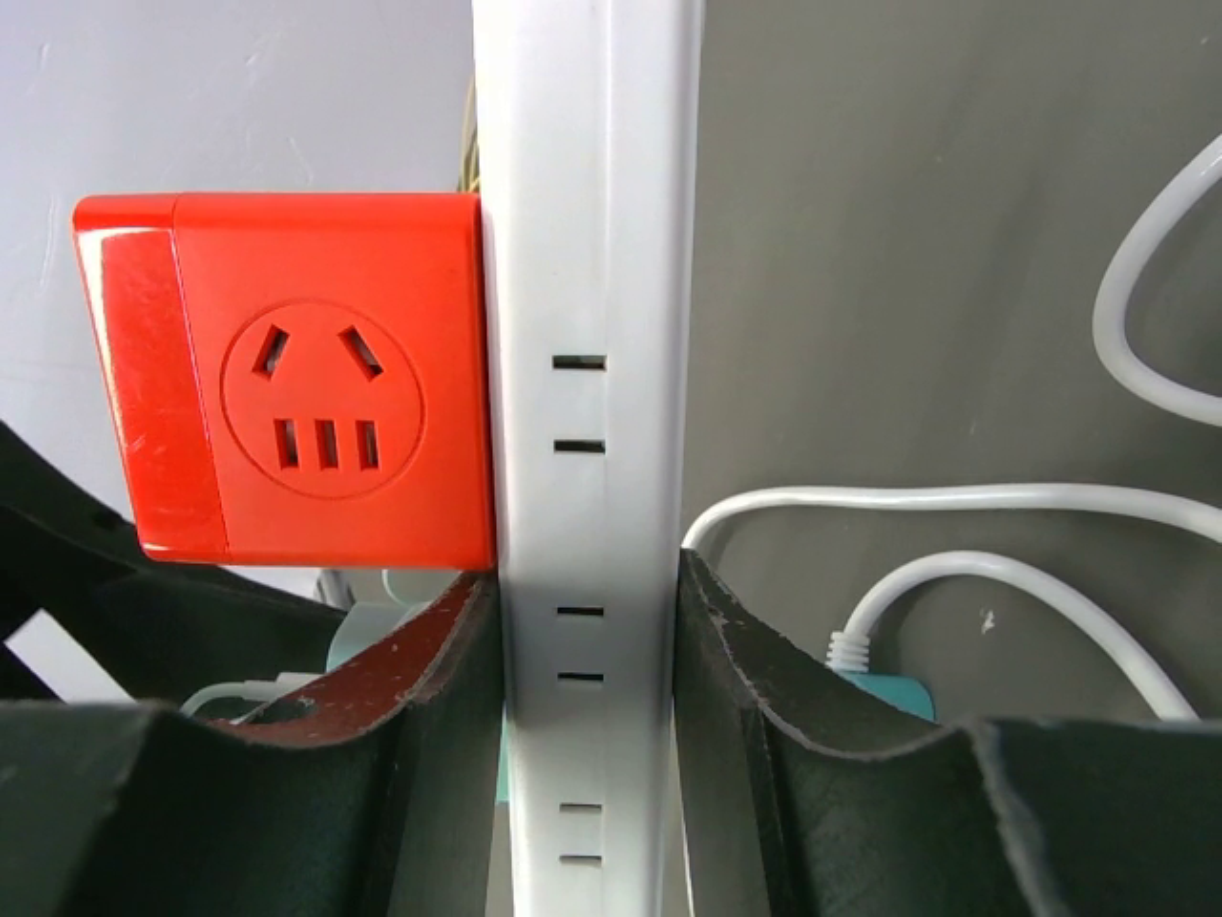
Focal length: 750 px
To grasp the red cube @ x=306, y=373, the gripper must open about 6 centimetres.
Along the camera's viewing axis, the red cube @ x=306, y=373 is 11 centimetres out.
